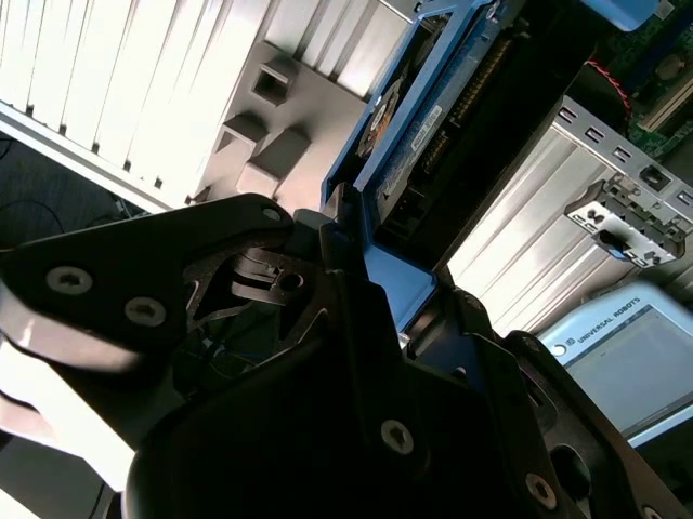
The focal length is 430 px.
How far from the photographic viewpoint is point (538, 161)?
44.0cm

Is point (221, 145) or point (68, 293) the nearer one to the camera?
point (68, 293)

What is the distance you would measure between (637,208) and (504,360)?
29.7 centimetres

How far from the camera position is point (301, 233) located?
0.121 metres

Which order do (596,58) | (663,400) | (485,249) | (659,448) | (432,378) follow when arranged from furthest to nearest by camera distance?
(659,448) → (663,400) → (485,249) → (596,58) → (432,378)

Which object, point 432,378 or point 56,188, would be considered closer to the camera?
point 432,378

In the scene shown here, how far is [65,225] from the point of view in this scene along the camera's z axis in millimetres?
1535

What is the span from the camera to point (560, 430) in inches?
4.11

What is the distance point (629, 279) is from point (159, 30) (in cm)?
56.1

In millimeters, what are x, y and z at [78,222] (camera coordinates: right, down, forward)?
(-955, -125, 1523)

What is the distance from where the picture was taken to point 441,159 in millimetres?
133

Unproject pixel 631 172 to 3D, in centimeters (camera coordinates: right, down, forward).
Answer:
(18.0, -5.3, 26.5)

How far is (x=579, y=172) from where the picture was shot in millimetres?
440

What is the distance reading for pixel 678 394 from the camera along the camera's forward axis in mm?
527

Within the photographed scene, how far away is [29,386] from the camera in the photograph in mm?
69

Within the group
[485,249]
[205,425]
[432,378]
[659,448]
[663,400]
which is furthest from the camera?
[659,448]

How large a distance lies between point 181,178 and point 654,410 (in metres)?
0.659

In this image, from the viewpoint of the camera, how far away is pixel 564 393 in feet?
0.361

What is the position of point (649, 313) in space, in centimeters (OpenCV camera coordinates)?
(34.1, 6.3, 47.4)

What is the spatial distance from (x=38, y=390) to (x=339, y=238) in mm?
73

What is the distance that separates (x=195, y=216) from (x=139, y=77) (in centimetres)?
43.1

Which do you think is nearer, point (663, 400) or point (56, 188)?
point (663, 400)

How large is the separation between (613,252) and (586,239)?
15.7 centimetres
